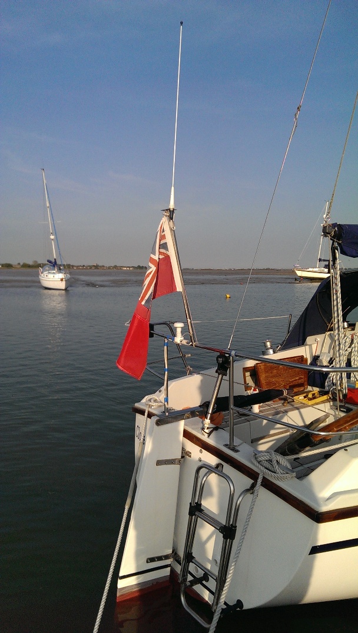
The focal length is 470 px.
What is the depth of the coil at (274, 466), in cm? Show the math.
Opposite edges: (252, 456), (295, 475)
Physical size ~ 23.9 cm
Size in pixels = sqrt((295 - 252)**2 + (475 - 456)**2) = 47 px
Depth = focal length * physical size / size in pixels = 470 * 23.9 / 47 = 239.0 cm
